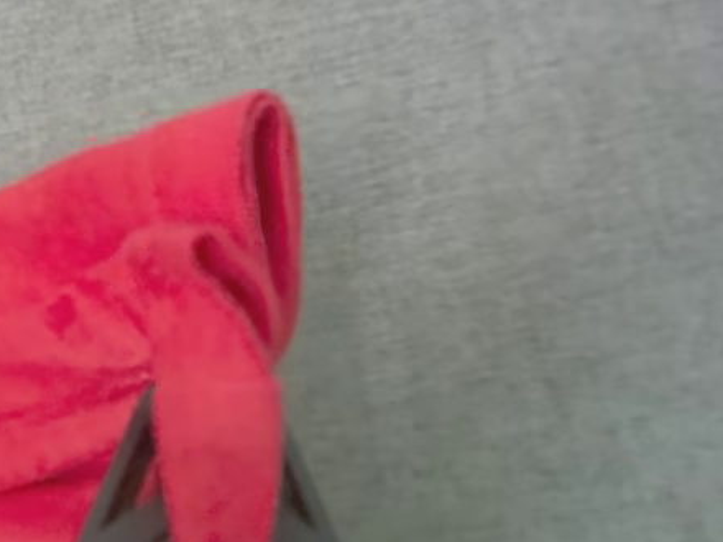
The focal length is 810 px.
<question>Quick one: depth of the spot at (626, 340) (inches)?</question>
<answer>Around 5.6 inches.</answer>
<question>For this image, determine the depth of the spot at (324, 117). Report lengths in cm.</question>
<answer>14.6 centimetres.</answer>
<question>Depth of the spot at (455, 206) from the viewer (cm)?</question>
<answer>It's roughly 14.5 centimetres from the lens.</answer>
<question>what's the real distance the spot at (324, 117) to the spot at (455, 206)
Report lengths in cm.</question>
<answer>It comes to 2.7 centimetres.</answer>
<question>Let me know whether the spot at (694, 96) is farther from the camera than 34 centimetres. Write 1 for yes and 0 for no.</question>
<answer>0</answer>
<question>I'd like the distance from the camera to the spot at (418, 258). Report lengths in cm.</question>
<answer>That's 14.3 centimetres.</answer>
